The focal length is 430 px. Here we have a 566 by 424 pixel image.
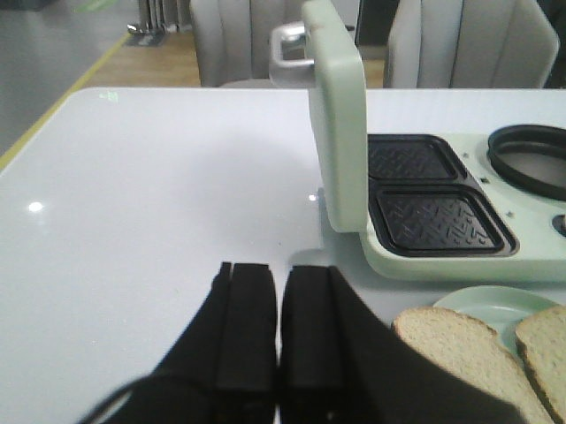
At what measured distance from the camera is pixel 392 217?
1.513 feet

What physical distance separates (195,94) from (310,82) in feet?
1.789

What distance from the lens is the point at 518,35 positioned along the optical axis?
4.081 ft

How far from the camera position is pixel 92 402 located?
13.65 inches

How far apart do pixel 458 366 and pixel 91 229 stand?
414 mm

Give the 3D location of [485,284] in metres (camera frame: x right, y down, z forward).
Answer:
(0.201, 0.092, 0.437)

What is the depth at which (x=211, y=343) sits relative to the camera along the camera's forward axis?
0.081 m

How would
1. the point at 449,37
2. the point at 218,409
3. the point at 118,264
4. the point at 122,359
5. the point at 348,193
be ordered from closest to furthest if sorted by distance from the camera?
1. the point at 218,409
2. the point at 348,193
3. the point at 122,359
4. the point at 118,264
5. the point at 449,37

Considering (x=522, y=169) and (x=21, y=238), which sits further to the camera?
(x=522, y=169)

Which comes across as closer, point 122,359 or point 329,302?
point 329,302

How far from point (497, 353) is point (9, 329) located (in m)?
0.430

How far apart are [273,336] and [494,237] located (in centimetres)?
41.1

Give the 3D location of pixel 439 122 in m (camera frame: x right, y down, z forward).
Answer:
(0.276, -0.125, 0.774)

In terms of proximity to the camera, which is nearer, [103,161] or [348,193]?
[348,193]

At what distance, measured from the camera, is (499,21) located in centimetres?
126.5

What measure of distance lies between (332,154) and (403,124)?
47.2cm

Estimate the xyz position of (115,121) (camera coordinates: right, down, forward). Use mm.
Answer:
(-287, -121, 743)

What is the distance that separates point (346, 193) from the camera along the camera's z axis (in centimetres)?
35.5

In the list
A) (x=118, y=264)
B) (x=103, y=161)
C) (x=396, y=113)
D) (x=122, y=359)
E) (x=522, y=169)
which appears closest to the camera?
(x=122, y=359)

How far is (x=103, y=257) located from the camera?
0.478 metres

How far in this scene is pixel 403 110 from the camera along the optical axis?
0.812 m

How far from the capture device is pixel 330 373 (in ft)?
0.259

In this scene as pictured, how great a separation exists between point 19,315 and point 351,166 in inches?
13.33
